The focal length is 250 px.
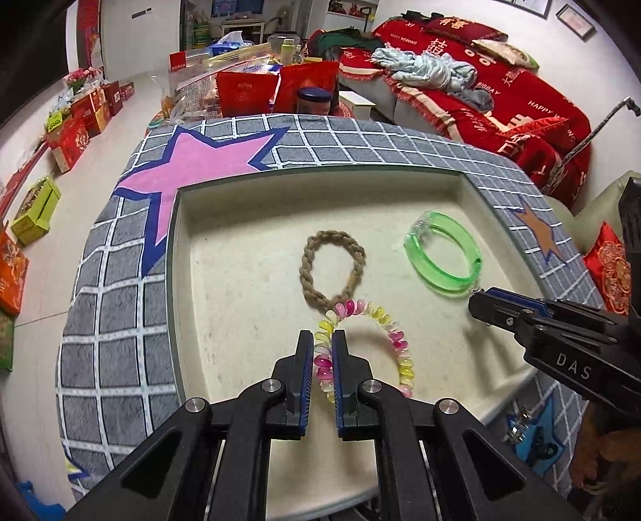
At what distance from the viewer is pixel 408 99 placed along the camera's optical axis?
1082mm

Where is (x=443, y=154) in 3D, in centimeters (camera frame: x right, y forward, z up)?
(19.4, 33.0, 19.2)

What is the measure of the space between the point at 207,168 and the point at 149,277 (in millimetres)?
134

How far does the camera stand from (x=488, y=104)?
3.335ft

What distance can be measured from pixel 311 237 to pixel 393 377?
0.112m

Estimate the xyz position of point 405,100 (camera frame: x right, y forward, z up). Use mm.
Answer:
(473, 1108, 998)

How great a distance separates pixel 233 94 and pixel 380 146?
442 millimetres

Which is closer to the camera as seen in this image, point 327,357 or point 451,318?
point 327,357

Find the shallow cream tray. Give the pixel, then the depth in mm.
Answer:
(176, 281), 128 mm

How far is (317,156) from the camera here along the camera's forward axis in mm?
258

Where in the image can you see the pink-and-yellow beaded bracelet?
[395, 341]

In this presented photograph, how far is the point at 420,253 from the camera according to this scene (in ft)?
0.597

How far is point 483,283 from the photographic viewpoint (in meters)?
0.196

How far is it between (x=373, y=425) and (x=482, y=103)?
175.6 cm

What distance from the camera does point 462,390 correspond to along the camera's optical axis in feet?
0.462

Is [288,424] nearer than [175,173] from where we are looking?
Yes

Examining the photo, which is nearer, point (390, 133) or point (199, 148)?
point (199, 148)

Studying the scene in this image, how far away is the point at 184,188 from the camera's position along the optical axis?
0.152 meters

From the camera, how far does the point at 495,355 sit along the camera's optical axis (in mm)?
159
